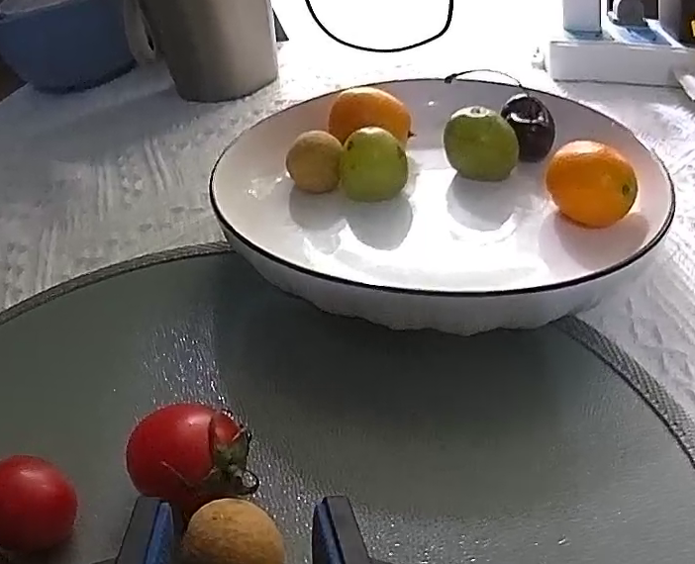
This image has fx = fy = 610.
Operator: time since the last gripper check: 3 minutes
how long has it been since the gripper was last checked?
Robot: it's been 3 minutes since the last gripper check.
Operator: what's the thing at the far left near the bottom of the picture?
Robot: a small red tomato
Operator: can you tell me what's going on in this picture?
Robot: a gripper is at a small round brown fruit beside some red tomatoes on a grey-green mat, with a white dish of mixed fruit behind them.
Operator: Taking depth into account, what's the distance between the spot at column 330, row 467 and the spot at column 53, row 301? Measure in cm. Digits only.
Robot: 14.4
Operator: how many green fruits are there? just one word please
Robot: two
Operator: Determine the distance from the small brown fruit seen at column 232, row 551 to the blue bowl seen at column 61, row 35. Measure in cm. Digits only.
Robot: 40.4
